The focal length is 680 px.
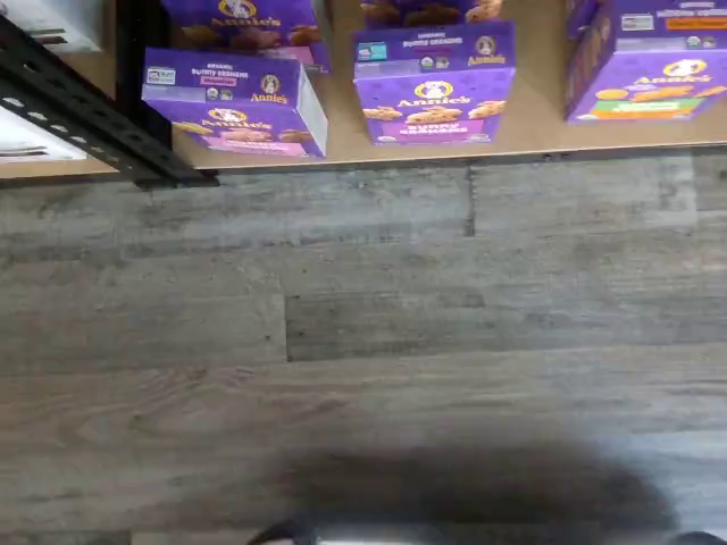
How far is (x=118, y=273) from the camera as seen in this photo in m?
0.88

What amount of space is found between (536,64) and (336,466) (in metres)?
0.53

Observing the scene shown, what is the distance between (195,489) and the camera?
2.752ft

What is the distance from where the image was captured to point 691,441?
797mm

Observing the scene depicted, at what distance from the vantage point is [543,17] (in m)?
0.79

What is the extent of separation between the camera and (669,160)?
32.86 inches

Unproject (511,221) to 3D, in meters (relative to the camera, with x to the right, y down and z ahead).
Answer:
(0.170, -0.077, 0.840)

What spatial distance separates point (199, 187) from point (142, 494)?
38.7cm

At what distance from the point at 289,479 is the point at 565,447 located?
13.01 inches

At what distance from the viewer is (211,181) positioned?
859 millimetres

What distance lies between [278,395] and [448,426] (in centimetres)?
21.0

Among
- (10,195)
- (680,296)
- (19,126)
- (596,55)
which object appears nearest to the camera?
(596,55)

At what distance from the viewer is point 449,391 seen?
824 millimetres

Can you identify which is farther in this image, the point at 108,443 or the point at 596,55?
the point at 108,443

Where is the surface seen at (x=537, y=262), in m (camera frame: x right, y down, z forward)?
(0.200, -0.027, 0.832)

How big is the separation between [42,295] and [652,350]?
2.484 ft

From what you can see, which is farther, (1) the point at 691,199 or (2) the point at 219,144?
(1) the point at 691,199

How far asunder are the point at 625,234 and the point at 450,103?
0.31 metres

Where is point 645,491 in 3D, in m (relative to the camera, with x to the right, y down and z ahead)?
(0.314, 0.237, 0.794)

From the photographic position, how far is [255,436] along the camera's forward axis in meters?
0.84

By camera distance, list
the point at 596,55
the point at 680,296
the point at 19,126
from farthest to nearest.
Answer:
the point at 680,296, the point at 19,126, the point at 596,55

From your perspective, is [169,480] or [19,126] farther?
[169,480]

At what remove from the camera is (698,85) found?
653mm
